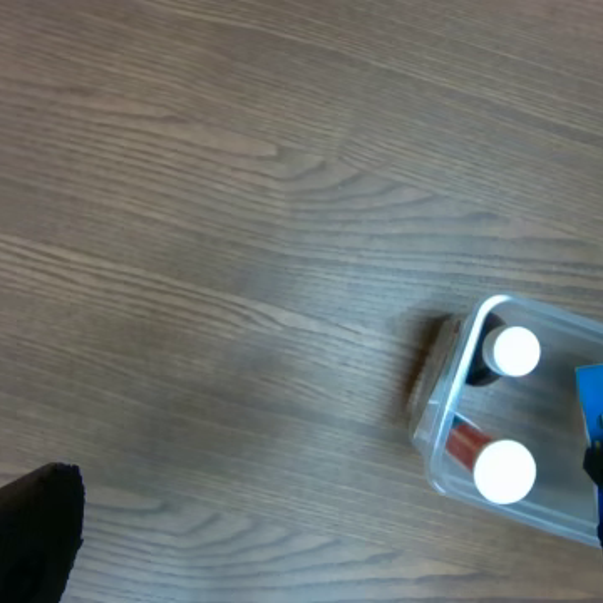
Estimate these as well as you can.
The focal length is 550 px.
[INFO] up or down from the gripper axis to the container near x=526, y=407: down
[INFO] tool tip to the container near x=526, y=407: 380 mm
